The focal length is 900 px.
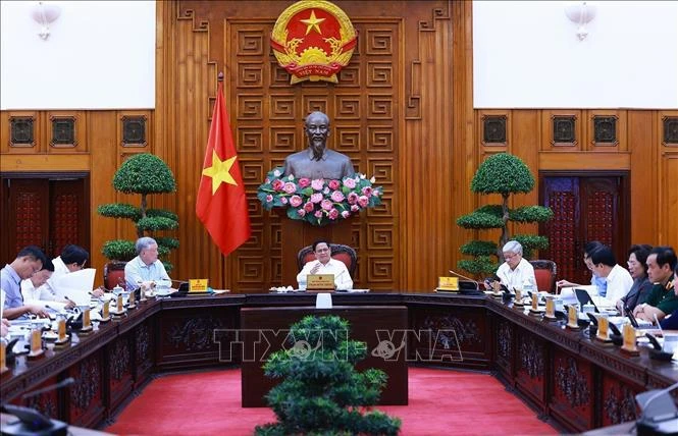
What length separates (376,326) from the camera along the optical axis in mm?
5773

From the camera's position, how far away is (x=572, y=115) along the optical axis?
30.8 ft

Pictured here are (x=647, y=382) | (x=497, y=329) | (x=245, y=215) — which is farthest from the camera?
(x=245, y=215)

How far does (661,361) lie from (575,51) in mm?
6349

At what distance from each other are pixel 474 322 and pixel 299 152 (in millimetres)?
2952

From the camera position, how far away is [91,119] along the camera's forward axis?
30.9 feet

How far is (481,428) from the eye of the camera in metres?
5.21

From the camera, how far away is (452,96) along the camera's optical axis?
9430 millimetres

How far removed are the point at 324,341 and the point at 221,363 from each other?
10.9 ft

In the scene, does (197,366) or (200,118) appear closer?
(197,366)

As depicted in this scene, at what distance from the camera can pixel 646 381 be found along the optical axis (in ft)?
11.5

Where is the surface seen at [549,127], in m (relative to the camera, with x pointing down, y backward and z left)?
(-0.94, -9.38, -2.20)

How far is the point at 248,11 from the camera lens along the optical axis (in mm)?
9500

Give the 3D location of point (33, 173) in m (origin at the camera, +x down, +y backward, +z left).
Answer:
(-0.47, -9.42, 3.22)

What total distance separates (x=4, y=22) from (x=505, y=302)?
6.20m

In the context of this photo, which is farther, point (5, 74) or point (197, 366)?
point (5, 74)

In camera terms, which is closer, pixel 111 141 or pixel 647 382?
pixel 647 382

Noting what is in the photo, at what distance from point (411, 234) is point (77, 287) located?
435cm

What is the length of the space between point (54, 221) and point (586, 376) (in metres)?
6.69

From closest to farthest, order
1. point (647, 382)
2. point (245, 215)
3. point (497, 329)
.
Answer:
point (647, 382) → point (497, 329) → point (245, 215)

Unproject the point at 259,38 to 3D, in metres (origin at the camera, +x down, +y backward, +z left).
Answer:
(-1.91, -9.49, 0.84)

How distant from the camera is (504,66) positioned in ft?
31.0

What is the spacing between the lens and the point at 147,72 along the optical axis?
30.9 feet
